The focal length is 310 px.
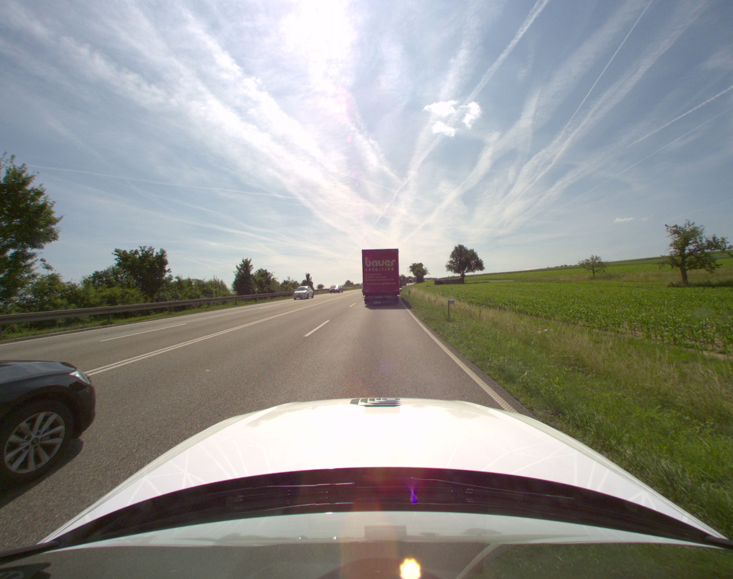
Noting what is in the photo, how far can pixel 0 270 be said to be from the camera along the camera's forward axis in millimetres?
12825

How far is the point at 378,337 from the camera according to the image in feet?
28.9

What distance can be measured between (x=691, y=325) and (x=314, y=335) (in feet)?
41.4

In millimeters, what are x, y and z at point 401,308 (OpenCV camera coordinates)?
(2125, 1124, 18552)

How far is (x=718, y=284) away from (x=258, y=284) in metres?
46.4

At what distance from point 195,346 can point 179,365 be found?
2267 mm

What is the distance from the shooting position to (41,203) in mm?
13441

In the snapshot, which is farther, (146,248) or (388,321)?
(146,248)

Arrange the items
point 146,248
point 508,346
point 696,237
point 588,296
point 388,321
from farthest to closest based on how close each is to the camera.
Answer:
point 696,237
point 588,296
point 146,248
point 388,321
point 508,346

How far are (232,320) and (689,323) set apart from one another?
19.1 m

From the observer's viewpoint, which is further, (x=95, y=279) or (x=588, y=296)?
(x=588, y=296)

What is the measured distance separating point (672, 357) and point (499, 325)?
4283mm

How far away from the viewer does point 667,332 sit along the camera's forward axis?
9.97m

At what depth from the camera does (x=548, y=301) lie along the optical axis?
2293cm

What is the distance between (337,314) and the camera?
52.3 ft

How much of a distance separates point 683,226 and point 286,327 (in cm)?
4033

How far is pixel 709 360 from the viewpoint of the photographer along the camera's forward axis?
7414 millimetres

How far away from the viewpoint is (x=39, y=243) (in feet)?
46.5

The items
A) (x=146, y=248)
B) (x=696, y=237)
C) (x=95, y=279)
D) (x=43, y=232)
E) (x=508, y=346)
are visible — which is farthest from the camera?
(x=696, y=237)

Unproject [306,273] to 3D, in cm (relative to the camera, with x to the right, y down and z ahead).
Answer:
(-1158, -303, 5825)

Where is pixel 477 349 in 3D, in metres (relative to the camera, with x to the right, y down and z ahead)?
(2.29, 1.22, 6.33)

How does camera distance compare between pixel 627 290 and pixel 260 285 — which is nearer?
pixel 627 290

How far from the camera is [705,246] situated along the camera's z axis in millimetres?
28261
